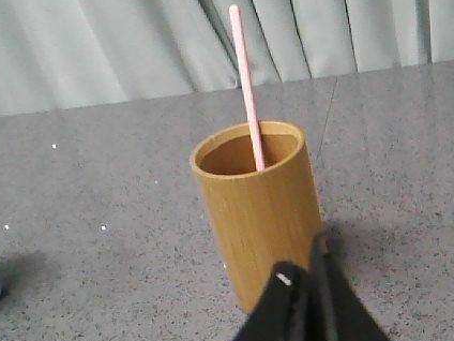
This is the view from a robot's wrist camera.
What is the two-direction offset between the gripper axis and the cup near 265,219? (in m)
0.025 m left and 0.090 m down
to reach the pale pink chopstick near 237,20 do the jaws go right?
no
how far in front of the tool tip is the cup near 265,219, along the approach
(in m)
0.213 m
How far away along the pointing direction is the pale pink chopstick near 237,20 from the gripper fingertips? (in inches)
11.9 in
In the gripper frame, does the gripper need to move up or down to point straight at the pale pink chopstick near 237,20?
up
